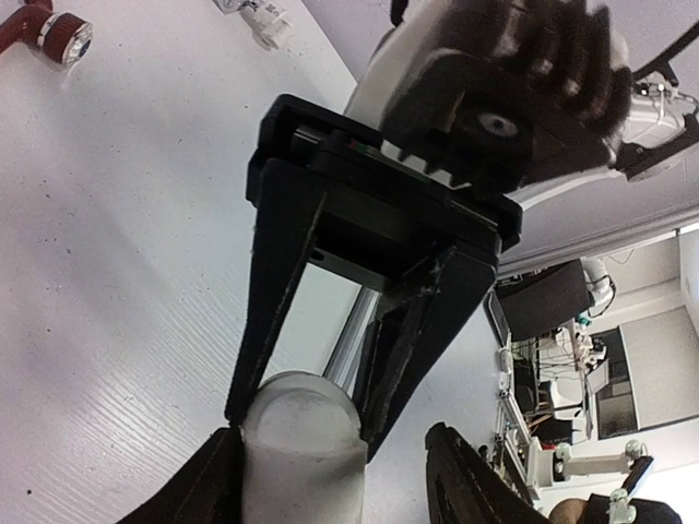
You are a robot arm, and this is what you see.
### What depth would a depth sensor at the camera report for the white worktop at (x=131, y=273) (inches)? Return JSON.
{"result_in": 9.1}

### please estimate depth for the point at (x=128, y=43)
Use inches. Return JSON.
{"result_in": 10.4}

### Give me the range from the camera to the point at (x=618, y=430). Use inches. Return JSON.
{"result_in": 147.7}

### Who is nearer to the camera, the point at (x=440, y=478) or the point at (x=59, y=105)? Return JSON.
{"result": "point at (x=440, y=478)"}

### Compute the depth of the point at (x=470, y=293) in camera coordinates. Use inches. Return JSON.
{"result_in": 4.5}

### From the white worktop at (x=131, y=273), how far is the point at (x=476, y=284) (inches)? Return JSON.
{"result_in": 8.8}

